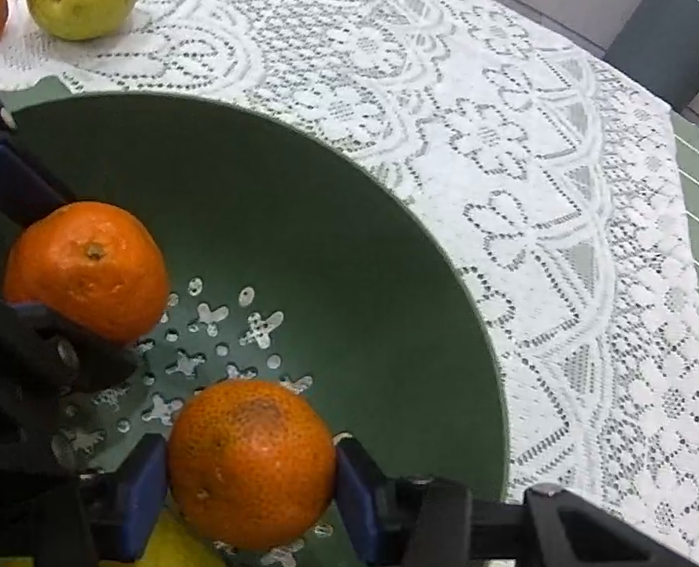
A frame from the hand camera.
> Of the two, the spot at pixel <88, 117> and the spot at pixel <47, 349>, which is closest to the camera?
The spot at pixel <47, 349>
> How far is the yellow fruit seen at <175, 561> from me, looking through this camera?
12.8cm
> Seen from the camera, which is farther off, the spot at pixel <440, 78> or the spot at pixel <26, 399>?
The spot at pixel <440, 78>
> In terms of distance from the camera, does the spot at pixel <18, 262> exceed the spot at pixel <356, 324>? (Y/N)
N
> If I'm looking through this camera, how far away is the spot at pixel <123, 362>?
14.9cm
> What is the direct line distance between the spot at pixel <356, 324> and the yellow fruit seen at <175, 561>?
10.5cm
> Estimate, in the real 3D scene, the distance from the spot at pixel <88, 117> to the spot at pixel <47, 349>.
9.9cm
